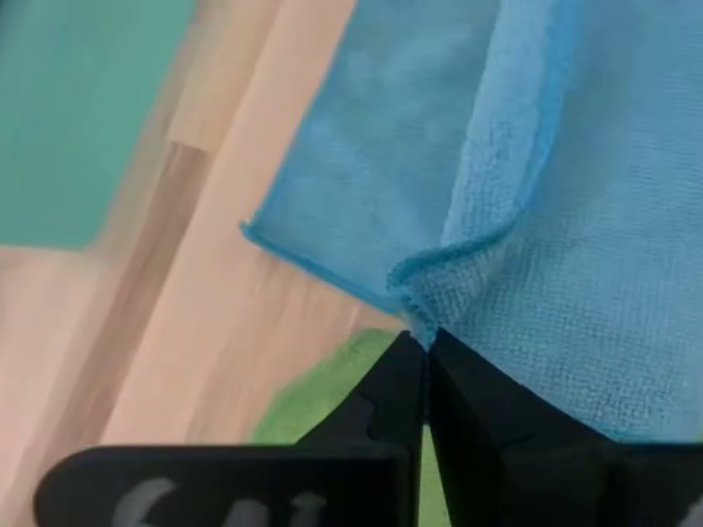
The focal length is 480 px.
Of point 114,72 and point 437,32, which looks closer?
point 437,32

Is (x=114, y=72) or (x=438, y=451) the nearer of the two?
(x=438, y=451)

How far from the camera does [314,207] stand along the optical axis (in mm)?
205

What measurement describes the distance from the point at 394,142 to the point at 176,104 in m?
0.13

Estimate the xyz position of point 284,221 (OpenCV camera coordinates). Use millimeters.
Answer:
(-29, -18, 209)

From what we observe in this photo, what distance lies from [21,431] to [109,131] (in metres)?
0.16

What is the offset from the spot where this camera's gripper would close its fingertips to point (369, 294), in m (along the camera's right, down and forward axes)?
(-0.008, -0.008, 0.080)

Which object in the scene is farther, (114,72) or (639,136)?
(114,72)

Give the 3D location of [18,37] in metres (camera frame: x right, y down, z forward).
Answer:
(-0.213, -0.145, 0.314)

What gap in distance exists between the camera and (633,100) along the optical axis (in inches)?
6.15

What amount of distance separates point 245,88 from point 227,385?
14.1 centimetres

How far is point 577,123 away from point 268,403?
159 mm

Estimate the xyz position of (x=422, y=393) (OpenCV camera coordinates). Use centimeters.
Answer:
(1.2, 2.1, 7.8)

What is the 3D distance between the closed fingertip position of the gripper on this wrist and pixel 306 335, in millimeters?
95

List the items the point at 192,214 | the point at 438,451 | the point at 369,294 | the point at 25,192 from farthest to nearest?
1. the point at 25,192
2. the point at 192,214
3. the point at 369,294
4. the point at 438,451

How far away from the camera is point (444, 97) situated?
0.19m

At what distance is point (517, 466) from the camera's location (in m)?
0.05

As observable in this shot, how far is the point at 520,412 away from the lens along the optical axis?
65 mm

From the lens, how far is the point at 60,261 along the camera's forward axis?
263 mm

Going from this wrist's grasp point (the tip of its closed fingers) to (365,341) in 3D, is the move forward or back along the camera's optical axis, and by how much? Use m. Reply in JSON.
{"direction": "forward", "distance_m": 0.076}

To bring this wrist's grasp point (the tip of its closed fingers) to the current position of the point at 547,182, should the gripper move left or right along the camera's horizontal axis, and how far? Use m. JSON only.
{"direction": "right", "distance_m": 0.051}

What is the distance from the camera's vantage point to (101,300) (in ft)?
0.81

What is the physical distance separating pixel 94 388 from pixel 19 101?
0.19 meters

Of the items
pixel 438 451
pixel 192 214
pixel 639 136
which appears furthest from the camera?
pixel 192 214

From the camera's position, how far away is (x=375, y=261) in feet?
0.62

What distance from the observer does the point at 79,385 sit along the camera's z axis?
0.789ft

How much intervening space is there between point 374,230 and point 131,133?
5.73 inches
